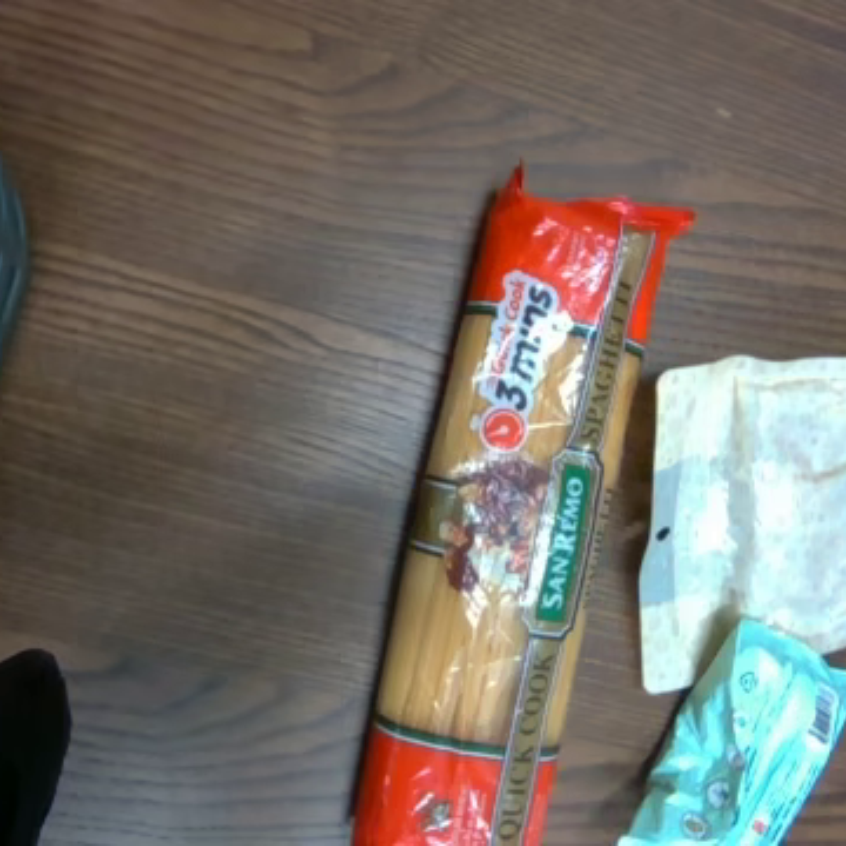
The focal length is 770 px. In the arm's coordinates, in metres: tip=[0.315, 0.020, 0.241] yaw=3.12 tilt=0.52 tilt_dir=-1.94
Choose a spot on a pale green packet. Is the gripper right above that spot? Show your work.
Pale green packet: pixel (769, 703)
Where the gripper would land: (344, 516)
Gap right in the picture: about 0.190 m
Gap up in the picture: about -0.083 m
Picture right, in the arm's axes = (cos(yaw), sin(yaw)) = (cos(3.12), sin(3.12)) = (-1.000, 0.022)
Picture up, in the arm's axes = (-sin(yaw), cos(yaw)) = (-0.022, -1.000)
Move = gap right * picture right + gap up * picture up = 0.190 * (-1.000, 0.022) + (-0.083) * (-0.022, -1.000) = (-0.188, 0.087) m
Goal = tip + move = (0.315, 0.020) + (-0.188, 0.087) = (0.127, 0.107) m
Length of the move = sqrt((-0.188)^2 + 0.087^2) = 0.207 m
Lined up (within 0.02 m)? 0.207 >= 0.02, so no
